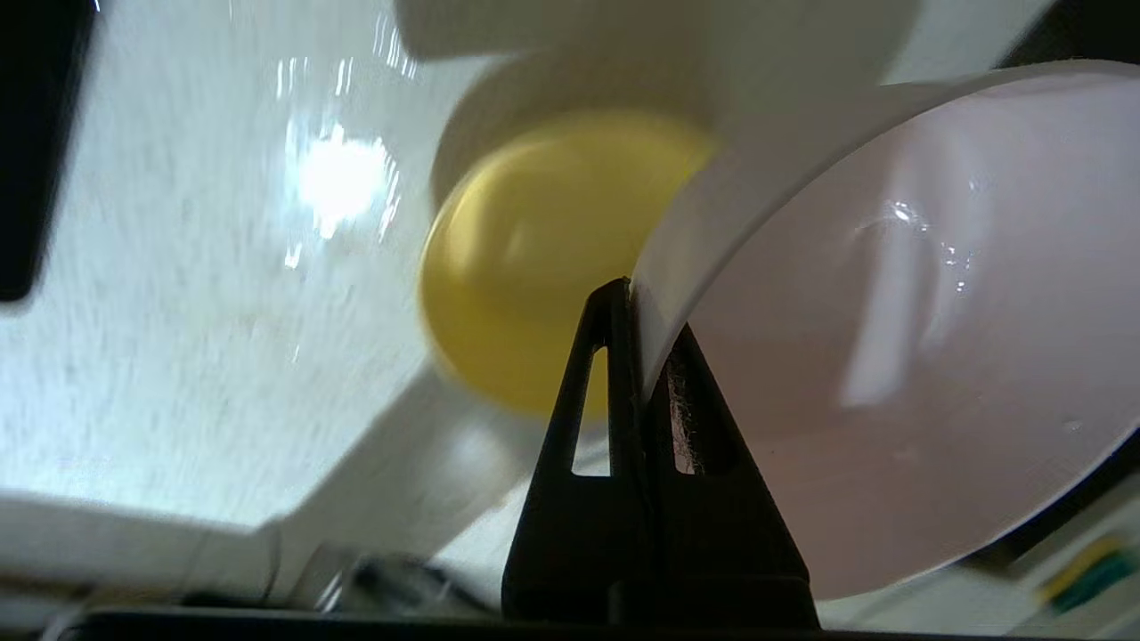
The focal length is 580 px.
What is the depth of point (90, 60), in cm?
17.5
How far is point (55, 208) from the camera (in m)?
0.195
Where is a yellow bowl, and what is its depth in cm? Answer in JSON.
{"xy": [552, 212], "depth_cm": 24.2}
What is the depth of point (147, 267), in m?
0.213
